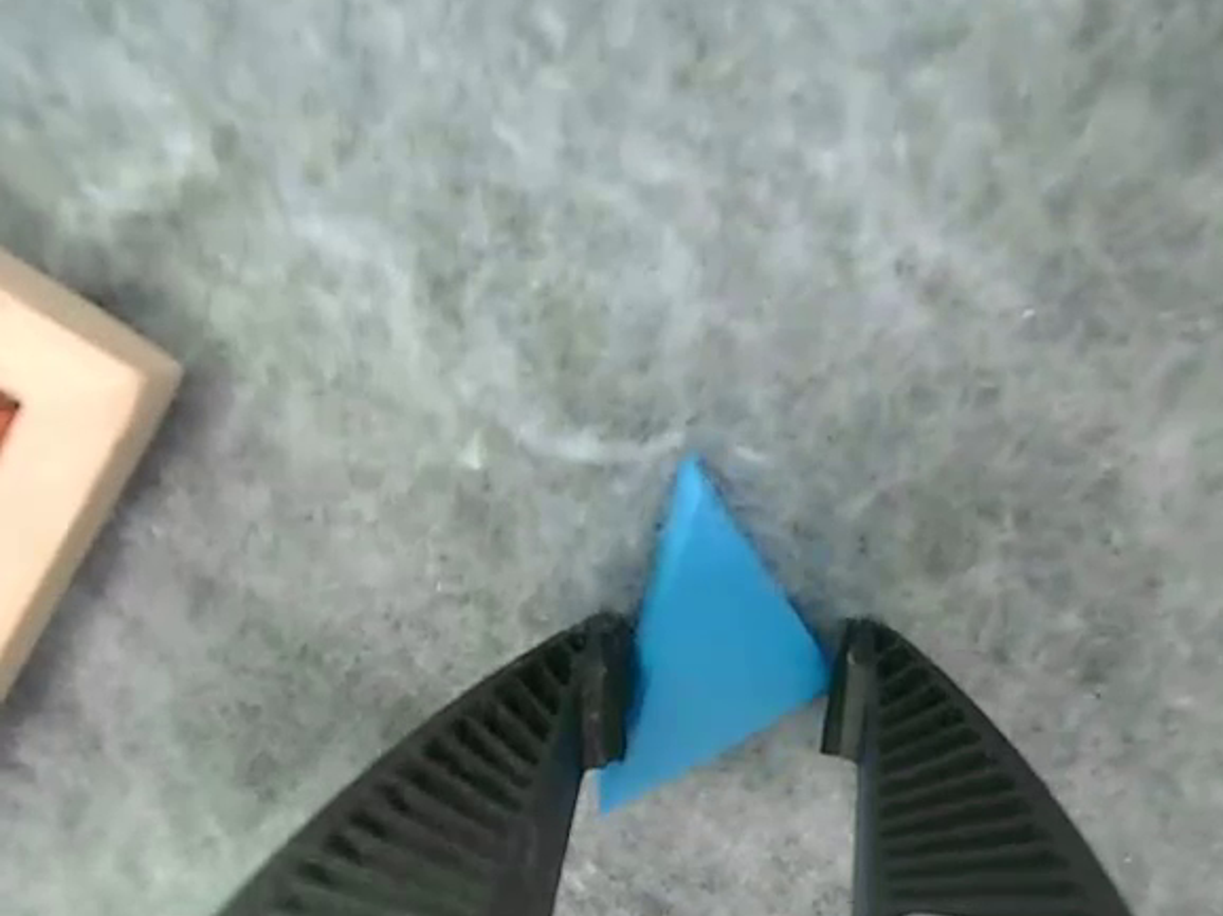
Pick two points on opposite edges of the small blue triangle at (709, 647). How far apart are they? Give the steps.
True size ≈ 2.3 cm
Edges: (637, 630), (826, 676)
Size in pixels = √((826 - 637)² + (676 - 630)²) = 195 px
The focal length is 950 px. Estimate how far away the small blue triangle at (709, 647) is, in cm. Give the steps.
Depth = focal length · true size / size in pixels = 950 · 2.3 / 195 = 11.2 cm
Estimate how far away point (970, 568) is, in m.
0.116
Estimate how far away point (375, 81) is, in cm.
9.7
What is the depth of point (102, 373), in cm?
9.6
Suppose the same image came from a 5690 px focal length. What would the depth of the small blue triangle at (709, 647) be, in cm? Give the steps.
Depth = focal length · true size / size in pixels = 5690 · 2.3 / 195 = 67.1 cm
